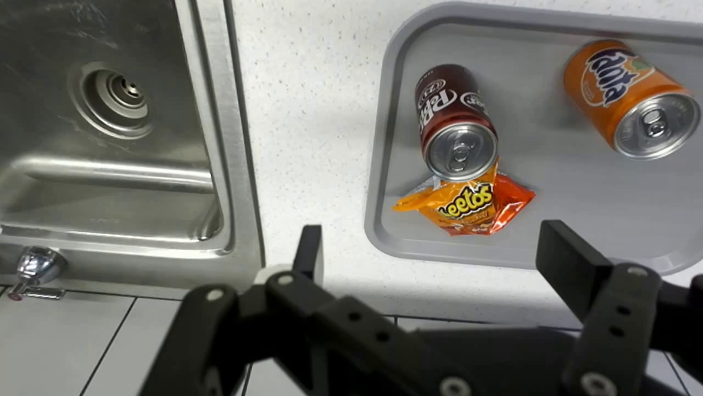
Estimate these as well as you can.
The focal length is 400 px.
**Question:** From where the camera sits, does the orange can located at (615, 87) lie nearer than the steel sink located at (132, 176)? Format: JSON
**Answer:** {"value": true}

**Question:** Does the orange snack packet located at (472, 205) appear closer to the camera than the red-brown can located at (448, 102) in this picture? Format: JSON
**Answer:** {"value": false}

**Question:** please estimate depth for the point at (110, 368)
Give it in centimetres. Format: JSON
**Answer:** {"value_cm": 54.2}

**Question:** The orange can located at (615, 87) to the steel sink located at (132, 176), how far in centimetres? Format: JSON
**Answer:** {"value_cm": 61.4}

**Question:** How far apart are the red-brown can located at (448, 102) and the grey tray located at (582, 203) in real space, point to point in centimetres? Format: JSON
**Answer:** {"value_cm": 25.3}

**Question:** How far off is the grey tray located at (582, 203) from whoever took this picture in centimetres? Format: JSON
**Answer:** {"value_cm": 45.6}

